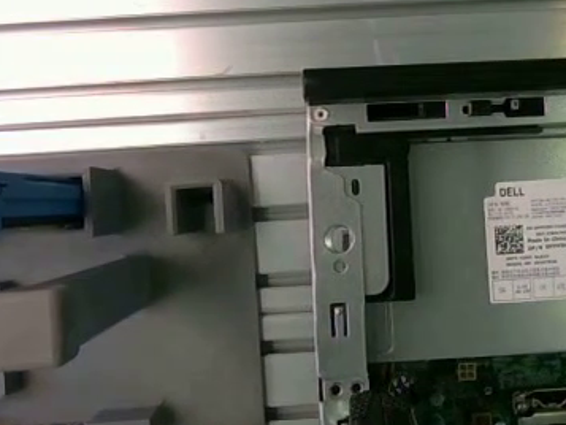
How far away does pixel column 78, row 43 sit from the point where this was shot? About 38.5cm.
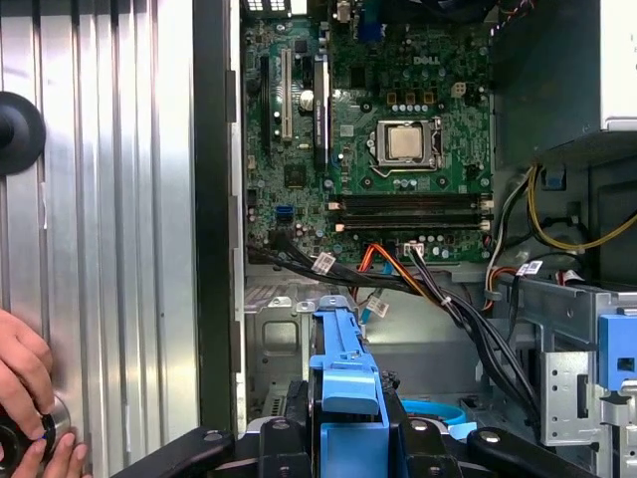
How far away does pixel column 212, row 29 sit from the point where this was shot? About 23.2cm.
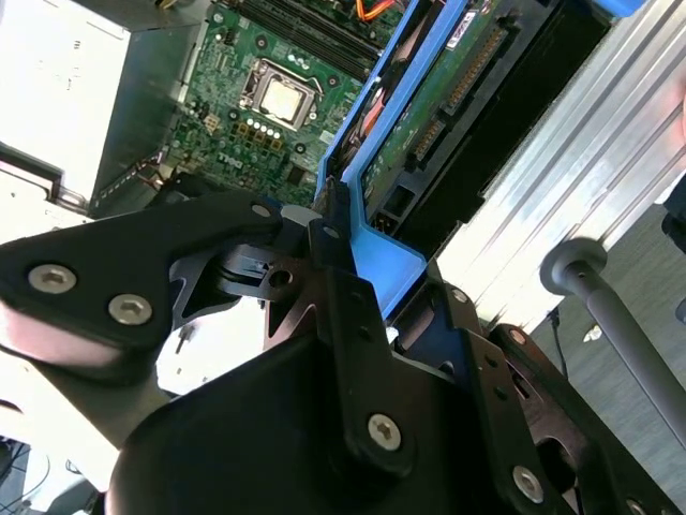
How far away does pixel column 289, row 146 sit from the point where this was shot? About 44.3cm.
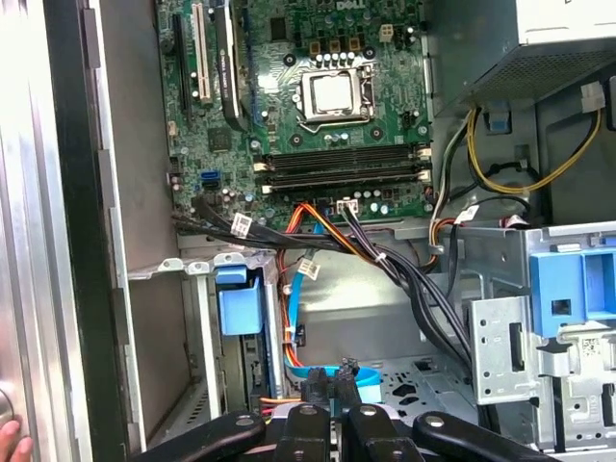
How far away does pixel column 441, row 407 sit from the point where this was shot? About 28.7cm.
